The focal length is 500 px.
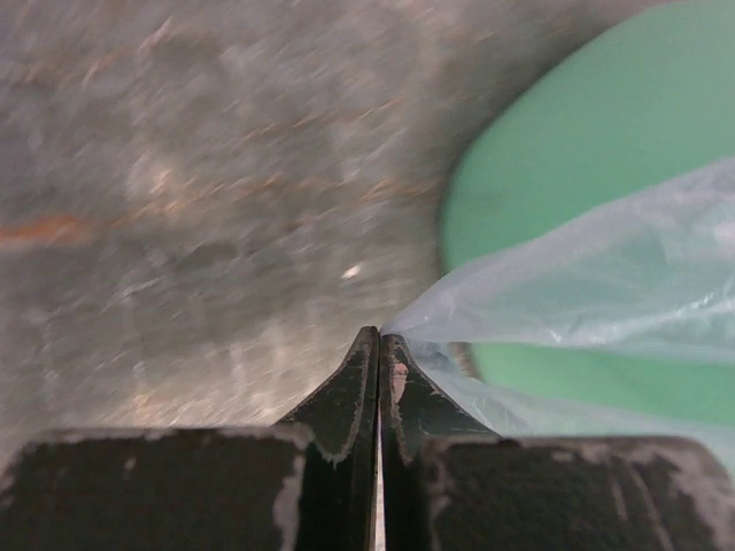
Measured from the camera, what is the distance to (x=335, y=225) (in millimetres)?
158

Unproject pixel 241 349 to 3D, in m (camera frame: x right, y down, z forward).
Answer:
(-0.037, 0.022, 0.150)

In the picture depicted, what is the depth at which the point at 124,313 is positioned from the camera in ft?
0.412

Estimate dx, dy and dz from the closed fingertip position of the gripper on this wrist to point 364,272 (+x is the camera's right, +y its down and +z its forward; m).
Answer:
(-0.004, -0.020, 0.022)

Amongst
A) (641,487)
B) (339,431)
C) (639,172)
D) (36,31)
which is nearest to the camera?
(641,487)

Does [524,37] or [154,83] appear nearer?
[154,83]

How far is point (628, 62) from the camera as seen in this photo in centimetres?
16.9

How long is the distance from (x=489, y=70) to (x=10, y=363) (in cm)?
17.2

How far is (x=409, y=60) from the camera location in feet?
0.518

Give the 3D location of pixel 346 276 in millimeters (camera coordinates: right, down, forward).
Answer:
(-7, 0, 166)

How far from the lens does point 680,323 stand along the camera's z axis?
156 millimetres

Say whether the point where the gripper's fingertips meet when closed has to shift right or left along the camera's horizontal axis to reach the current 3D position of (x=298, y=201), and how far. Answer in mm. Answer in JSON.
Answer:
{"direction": "left", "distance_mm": 24}

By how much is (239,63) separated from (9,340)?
8.4 cm

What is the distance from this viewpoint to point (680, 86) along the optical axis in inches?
6.01

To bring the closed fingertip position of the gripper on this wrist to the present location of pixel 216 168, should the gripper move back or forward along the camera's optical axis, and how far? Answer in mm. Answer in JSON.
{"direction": "back", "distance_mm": 20}

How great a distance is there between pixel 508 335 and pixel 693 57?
4.29 inches

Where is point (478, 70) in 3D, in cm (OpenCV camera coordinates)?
(4.0, -7.4, 17.8)

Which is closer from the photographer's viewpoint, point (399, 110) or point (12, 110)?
point (12, 110)

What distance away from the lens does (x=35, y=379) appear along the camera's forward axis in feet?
0.384

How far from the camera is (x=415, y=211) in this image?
178 mm

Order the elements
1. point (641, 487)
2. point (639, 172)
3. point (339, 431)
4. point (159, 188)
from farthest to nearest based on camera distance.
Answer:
point (639, 172) → point (159, 188) → point (339, 431) → point (641, 487)

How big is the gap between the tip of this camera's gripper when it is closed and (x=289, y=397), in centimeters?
4.0

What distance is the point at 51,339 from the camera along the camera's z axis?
11.7cm

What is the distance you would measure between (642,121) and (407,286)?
96 millimetres

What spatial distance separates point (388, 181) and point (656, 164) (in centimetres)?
8.3

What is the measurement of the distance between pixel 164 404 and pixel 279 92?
0.300 ft
